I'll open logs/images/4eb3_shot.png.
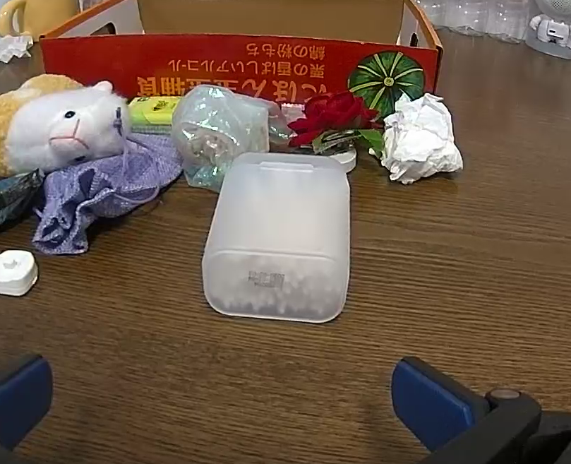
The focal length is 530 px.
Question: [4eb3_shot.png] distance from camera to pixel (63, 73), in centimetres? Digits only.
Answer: 40.6

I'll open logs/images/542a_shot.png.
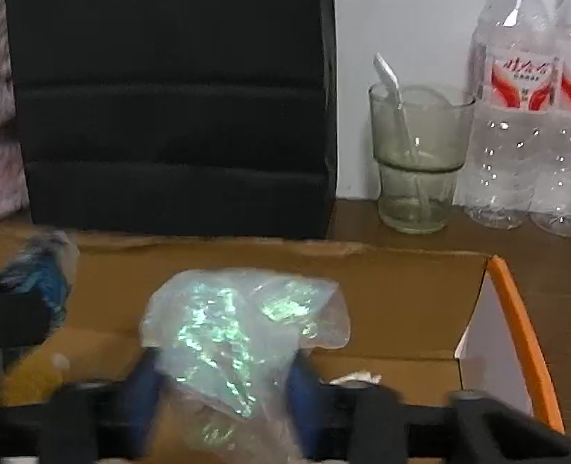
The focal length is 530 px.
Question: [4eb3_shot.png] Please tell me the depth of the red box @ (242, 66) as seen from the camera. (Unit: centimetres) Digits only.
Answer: 39.0

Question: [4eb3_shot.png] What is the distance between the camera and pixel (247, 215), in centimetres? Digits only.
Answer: 23.8

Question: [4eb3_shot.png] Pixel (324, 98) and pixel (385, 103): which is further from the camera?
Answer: pixel (385, 103)

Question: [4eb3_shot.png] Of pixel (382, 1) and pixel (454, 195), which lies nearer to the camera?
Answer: pixel (454, 195)

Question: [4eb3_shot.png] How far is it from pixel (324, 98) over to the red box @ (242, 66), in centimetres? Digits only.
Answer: 8.7

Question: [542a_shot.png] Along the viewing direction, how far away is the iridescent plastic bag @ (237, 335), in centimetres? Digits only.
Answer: 12.8

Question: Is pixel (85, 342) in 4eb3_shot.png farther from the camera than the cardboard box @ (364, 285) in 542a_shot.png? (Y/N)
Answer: N

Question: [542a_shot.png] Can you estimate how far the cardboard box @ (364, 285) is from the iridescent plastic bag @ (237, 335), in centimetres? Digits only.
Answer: 14.9

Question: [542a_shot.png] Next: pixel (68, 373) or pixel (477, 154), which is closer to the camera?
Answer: pixel (68, 373)

